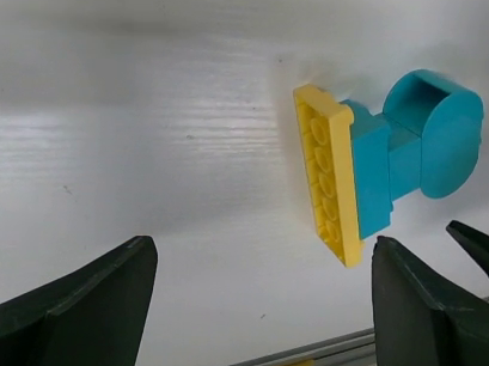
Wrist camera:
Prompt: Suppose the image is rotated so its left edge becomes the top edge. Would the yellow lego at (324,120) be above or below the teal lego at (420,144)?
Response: above

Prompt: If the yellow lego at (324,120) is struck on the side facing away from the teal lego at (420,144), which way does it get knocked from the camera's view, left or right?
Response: right

